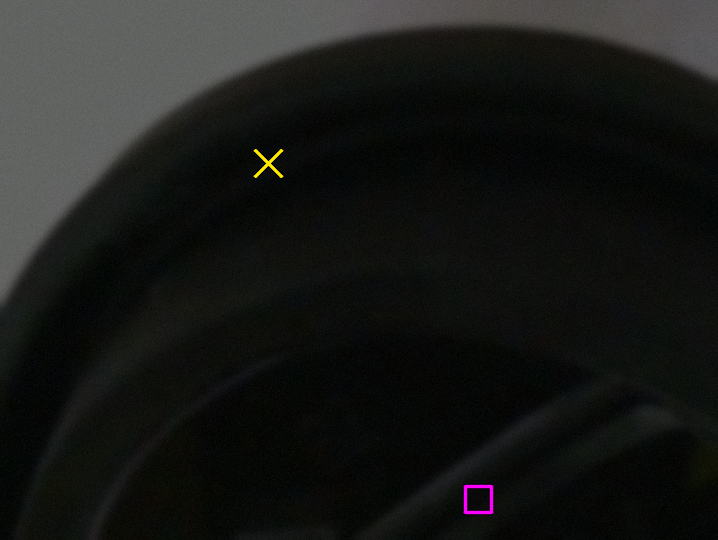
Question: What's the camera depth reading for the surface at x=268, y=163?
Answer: 0.083 m

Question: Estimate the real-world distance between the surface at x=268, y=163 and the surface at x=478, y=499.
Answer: 0.031 m

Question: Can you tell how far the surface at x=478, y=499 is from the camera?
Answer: 0.074 m

